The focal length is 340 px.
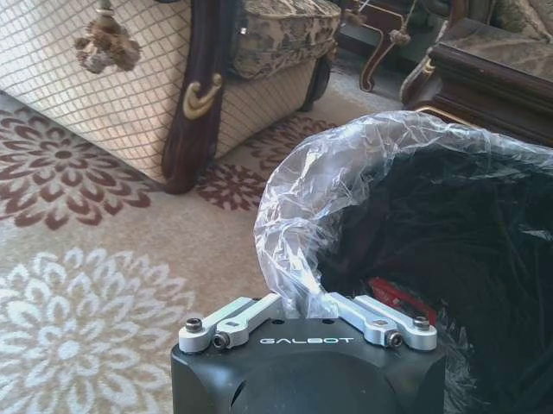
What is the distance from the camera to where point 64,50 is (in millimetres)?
745

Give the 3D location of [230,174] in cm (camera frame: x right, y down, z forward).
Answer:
(-14.1, -11.1, 100.3)

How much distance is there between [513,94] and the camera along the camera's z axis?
52.2 cm

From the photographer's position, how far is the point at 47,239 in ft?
2.24

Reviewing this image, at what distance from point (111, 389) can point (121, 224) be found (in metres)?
0.36

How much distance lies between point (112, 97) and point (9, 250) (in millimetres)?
374

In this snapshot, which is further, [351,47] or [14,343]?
[351,47]

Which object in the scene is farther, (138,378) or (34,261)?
(34,261)

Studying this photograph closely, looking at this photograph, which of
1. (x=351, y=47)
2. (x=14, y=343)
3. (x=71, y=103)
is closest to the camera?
(x=14, y=343)

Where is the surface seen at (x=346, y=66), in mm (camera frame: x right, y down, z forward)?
(442, -941, 2184)

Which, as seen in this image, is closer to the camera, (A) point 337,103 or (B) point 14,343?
(B) point 14,343

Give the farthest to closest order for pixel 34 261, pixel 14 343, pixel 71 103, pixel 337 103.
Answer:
pixel 337 103 → pixel 71 103 → pixel 34 261 → pixel 14 343

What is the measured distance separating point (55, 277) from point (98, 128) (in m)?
0.36

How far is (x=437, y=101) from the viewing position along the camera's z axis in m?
0.60

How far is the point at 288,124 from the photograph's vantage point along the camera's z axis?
52.62 inches

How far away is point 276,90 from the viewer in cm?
108.0

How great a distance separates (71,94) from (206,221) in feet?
1.42

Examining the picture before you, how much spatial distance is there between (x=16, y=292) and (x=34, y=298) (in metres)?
0.03

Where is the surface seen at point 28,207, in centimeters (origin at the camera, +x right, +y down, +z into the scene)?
(-54.5, -1.1, 73.4)

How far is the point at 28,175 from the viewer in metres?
0.80

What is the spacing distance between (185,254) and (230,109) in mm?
396

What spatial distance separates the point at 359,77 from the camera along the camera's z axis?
2085 millimetres

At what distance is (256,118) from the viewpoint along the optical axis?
1055 millimetres
